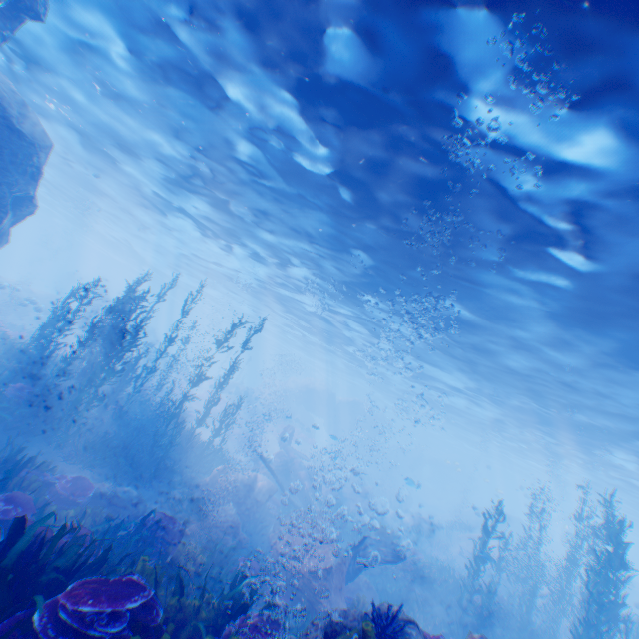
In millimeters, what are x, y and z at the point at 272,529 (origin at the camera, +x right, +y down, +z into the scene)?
(-2017, 8937, 13586)

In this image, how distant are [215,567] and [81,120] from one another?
21.1m

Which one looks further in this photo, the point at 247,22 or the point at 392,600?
the point at 392,600

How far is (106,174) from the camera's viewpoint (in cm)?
2212

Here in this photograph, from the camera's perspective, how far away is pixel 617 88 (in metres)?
5.47

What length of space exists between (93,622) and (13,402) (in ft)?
36.8

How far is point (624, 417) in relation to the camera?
16.5m

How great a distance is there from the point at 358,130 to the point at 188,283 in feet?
143

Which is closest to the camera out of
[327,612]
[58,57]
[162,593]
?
[327,612]

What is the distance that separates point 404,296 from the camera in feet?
53.8

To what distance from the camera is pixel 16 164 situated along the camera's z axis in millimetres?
11539

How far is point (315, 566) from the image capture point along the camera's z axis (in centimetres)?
988

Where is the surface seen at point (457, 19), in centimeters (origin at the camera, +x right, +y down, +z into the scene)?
(246, -534, 569)

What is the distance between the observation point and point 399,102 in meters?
7.54

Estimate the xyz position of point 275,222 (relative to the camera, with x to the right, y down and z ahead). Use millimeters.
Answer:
(-2242, -4913, 16125)

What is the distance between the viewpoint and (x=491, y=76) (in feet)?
20.3

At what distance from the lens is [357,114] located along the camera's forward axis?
8.36 meters

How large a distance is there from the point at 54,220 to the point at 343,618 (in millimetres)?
75383

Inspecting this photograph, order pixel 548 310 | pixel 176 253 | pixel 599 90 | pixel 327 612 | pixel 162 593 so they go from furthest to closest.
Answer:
1. pixel 176 253
2. pixel 548 310
3. pixel 162 593
4. pixel 599 90
5. pixel 327 612

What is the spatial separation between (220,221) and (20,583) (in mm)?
18240

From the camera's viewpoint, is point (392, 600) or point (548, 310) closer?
point (548, 310)

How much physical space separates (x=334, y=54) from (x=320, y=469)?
31.6 meters

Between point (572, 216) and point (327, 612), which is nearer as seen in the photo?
point (327, 612)
